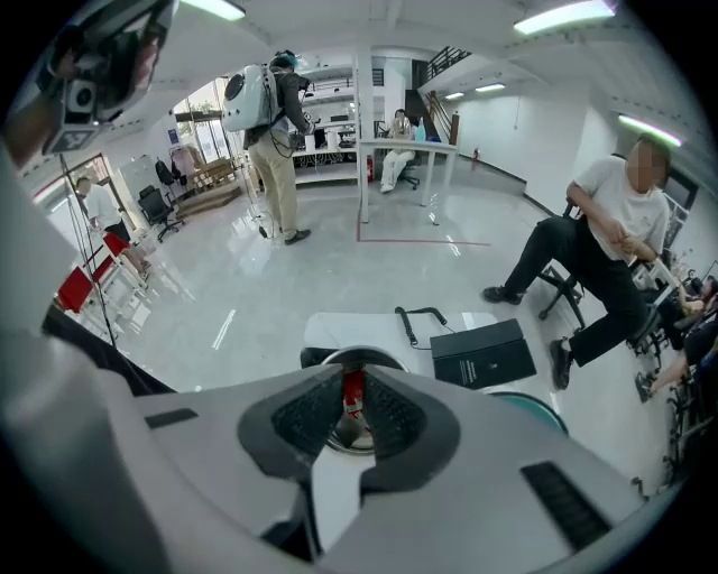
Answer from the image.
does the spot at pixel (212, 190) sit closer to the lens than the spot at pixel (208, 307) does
No.
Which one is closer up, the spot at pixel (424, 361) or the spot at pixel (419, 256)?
The spot at pixel (424, 361).
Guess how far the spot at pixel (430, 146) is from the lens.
Approximately 43.3 inches.
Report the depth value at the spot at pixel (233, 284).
Approximately 46.1 inches.
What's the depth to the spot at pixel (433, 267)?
Approximately 46.8 inches.
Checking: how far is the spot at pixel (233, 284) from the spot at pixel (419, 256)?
Approximately 58.8 inches.
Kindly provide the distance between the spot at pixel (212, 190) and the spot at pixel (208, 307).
Approximately 147.4 inches.
